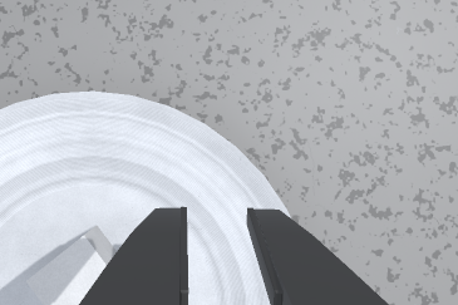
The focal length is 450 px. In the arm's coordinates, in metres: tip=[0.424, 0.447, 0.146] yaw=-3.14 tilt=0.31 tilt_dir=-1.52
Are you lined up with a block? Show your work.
Block: at (72, 275)
Going straight down, the gripper lands at: (203, 187)
Error right in the image ≈ -0.058 m
Error up in the image ≈ -0.038 m
Image right, in the arm's axes = (cos(yaw), sin(yaw)) = (cos(-3.14), sin(-3.14)) = (-1.000, -0.002)
Image up, in the arm's axes = (-sin(yaw), cos(yaw)) = (0.002, -1.000)
Move = error right * image right + error up * image up = -0.058 * (-1.000, -0.002) + (-0.038) * (0.002, -1.000) = (0.058, 0.038) m
Target = tip + move = (0.424, 0.447) + (0.058, 0.038) = (0.482, 0.485) m
Distance to move = sqrt(0.058^2 + 0.038^2) = 0.069 m
Lined up (within 0.02 m)? 0.069 >= 0.02, so no
